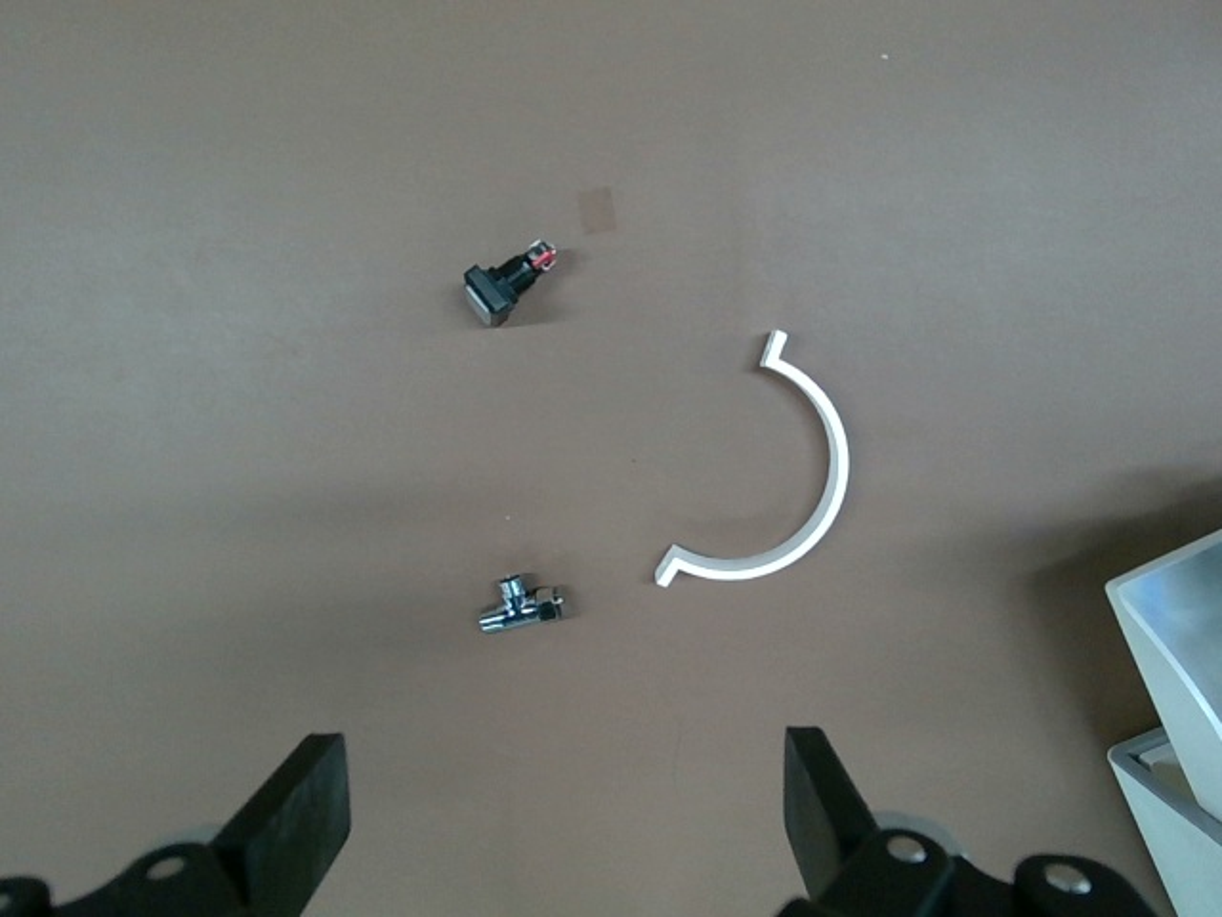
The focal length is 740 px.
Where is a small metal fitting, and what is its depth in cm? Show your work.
Pixel: (520, 610)
Endpoints: (514, 575), (524, 626)
Span in pixels = √((524 - 514)² + (626 - 575)²) = 52 px
Real span ≈ 3.8 cm
Distance from the camera = focal length · real span / span in pixels = 740 · 3.8 / 52 = 54.1 cm
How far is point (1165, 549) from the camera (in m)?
0.53
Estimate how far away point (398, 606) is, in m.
0.55
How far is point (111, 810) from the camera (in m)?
0.58
